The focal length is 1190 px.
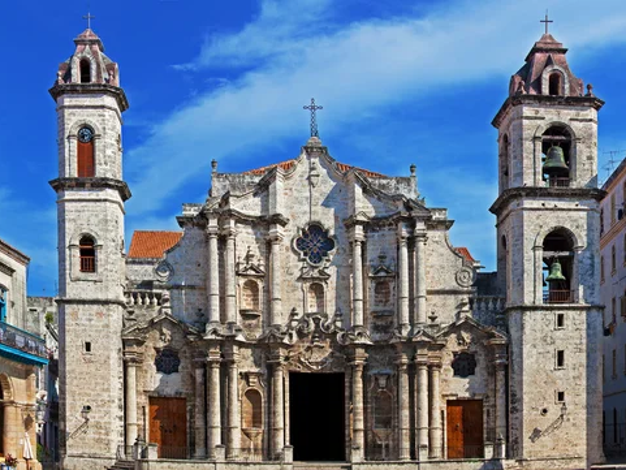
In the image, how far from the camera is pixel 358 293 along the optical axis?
4346 centimetres

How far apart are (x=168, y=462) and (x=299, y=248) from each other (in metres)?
9.51

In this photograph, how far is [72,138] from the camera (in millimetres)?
42299

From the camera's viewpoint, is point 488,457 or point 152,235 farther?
point 152,235

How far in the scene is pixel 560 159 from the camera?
4279 centimetres

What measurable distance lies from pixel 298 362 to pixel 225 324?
9.95ft

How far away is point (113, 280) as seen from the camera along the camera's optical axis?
41816mm

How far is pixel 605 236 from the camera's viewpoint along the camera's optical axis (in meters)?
55.4

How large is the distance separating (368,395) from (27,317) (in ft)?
54.6

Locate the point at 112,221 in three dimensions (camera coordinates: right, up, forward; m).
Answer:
(-7.06, 0.46, 42.13)

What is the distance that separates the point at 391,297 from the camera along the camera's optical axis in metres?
43.9

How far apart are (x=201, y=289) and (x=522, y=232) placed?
38.7 ft

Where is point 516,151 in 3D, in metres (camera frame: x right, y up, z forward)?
(7.33, 3.01, 43.06)

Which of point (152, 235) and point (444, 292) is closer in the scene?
point (444, 292)

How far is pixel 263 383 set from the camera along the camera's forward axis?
43175mm

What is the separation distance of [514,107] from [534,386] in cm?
1002

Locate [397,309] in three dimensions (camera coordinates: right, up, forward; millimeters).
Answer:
(3079, -2701, 43442)

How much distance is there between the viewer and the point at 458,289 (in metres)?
43.7

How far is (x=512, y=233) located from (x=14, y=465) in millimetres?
18905

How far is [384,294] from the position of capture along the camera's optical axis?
144 ft
